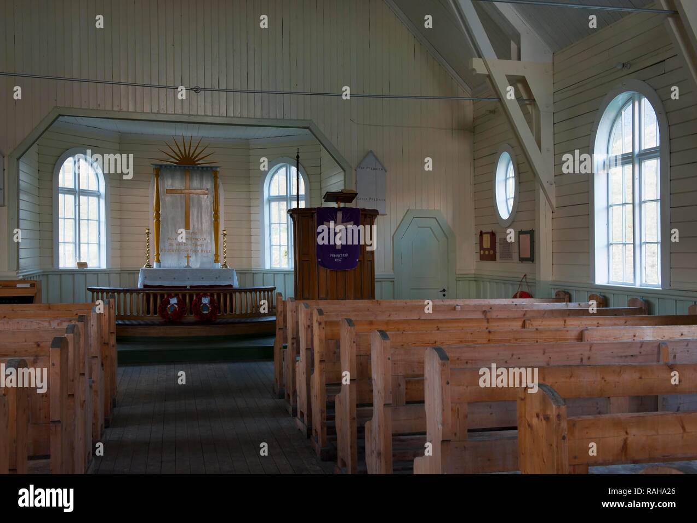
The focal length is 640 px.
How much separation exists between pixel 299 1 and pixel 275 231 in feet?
15.6

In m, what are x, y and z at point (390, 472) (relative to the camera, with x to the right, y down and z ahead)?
(0.20, 1.02, 3.10)

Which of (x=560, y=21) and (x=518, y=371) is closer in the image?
(x=518, y=371)

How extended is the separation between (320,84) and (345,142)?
0.95 meters

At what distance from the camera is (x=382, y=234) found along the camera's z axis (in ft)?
33.1

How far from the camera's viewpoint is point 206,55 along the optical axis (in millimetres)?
9346

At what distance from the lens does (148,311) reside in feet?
31.8

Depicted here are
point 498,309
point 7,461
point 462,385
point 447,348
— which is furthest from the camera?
point 498,309

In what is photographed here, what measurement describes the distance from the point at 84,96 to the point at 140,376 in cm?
427

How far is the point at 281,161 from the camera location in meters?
12.9

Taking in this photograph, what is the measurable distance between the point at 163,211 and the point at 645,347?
1066cm

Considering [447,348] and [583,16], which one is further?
[583,16]

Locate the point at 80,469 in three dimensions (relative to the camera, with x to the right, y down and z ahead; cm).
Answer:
(-139, 108, 333)

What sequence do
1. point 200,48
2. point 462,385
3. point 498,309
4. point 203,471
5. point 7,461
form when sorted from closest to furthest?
1. point 7,461
2. point 462,385
3. point 203,471
4. point 498,309
5. point 200,48

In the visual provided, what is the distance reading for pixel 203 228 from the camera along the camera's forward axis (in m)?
12.6

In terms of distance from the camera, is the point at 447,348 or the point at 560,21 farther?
the point at 560,21

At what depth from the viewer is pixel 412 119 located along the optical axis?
33.6ft

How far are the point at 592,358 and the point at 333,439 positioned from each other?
6.20 ft

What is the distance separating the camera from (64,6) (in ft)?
29.2

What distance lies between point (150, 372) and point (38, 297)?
2.08 meters

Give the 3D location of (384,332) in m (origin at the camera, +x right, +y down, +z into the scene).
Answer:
(0.18, 0.35, 3.13)

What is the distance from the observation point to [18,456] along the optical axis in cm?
200

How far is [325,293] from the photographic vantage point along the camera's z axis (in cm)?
785
